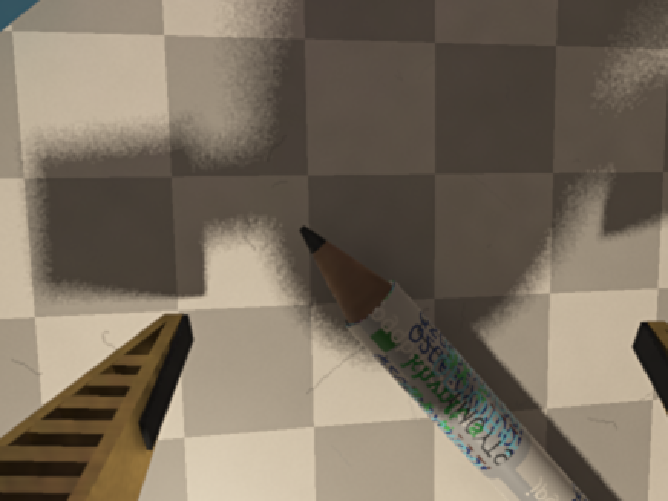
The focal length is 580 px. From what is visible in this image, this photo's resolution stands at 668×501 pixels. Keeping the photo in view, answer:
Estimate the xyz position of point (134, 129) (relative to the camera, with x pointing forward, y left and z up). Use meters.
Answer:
(0.123, 0.042, 0.025)

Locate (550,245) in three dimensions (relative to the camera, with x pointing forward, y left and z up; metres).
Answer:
(0.137, -0.053, 0.001)

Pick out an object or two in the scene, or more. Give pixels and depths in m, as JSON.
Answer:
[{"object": "marker", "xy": [486, 431], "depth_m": 0.124}]

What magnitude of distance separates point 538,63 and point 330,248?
0.215 ft

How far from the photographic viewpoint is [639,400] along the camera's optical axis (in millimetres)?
145

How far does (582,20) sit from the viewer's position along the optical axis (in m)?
0.132

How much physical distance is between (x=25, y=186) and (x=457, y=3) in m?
0.101

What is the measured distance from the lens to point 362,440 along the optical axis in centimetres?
13.7

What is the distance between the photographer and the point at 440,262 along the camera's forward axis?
0.440 feet

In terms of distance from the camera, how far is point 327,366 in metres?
0.134

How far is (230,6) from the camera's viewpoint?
0.402 feet

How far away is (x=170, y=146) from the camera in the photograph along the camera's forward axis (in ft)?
0.408

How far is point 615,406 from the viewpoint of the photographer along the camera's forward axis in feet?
0.472
